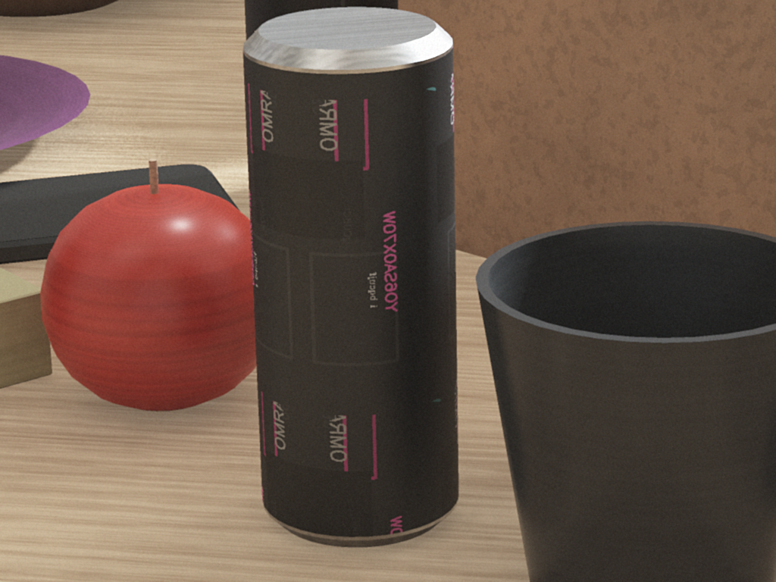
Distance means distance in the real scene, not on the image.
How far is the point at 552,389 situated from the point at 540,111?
268 millimetres

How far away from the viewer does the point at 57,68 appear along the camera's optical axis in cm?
105.2

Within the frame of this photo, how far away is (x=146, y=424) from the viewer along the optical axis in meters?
0.72

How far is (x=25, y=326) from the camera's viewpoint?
0.74 m

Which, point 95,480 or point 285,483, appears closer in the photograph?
point 285,483

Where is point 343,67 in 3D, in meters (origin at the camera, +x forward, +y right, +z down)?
(0.588, -0.011, -0.054)

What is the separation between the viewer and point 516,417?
577mm

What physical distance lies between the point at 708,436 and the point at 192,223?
0.659 ft

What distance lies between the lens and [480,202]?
846mm

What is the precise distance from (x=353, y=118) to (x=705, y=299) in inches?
4.12

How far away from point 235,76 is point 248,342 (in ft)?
1.33

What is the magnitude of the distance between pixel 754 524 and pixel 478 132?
290 millimetres

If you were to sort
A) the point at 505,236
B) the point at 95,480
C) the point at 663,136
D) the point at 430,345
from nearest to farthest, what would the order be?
the point at 430,345
the point at 95,480
the point at 663,136
the point at 505,236

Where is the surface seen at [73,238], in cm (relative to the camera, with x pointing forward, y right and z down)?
(70.6, -9.1, -1.5)

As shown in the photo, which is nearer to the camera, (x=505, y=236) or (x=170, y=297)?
(x=170, y=297)

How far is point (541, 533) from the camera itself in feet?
1.93

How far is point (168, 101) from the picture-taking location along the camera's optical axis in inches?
41.59

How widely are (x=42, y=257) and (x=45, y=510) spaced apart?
21.1cm

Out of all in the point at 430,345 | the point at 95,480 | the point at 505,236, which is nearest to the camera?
the point at 430,345

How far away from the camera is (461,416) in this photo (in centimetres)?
71.8

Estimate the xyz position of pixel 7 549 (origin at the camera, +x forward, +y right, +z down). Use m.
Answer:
(0.639, -0.100, 0.068)

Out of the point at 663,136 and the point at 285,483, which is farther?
the point at 663,136

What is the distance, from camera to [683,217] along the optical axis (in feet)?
2.57
